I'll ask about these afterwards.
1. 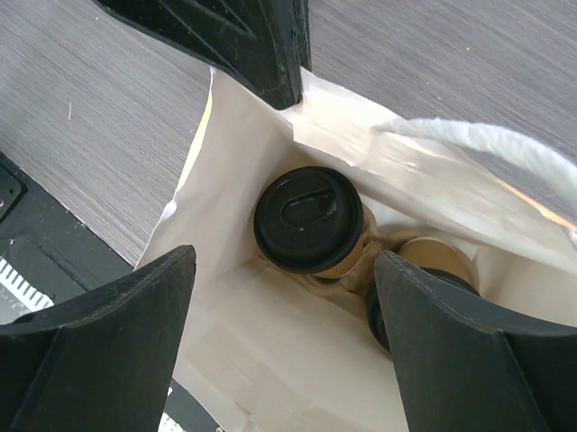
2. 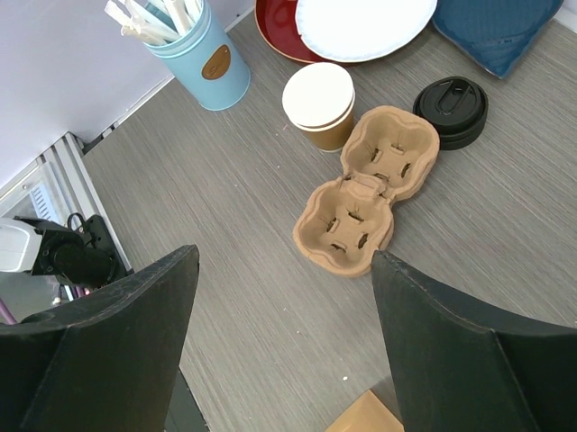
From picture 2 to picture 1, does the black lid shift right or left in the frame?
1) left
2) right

1

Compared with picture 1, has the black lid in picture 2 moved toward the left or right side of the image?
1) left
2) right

2

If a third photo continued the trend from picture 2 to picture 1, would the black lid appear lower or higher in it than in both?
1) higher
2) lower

2

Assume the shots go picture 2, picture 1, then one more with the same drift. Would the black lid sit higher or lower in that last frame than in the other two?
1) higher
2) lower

2

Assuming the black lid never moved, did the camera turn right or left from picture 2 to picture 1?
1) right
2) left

1

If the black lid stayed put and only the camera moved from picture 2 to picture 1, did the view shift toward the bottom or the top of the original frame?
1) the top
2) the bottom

1

